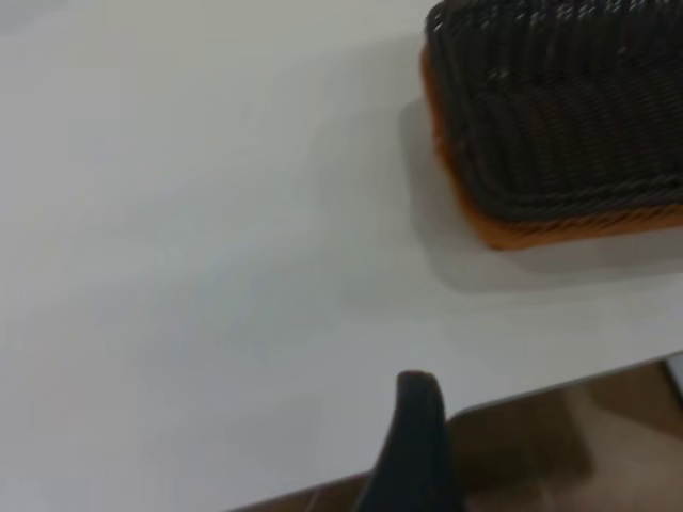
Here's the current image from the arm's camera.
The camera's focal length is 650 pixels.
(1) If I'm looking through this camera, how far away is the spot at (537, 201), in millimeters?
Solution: 430
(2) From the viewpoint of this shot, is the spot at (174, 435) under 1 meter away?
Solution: Yes
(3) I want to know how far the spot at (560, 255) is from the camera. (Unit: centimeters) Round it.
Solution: 55
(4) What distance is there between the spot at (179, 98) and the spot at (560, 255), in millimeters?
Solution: 375
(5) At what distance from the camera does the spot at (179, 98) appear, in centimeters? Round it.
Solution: 62
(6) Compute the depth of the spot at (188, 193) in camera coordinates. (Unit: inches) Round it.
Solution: 23
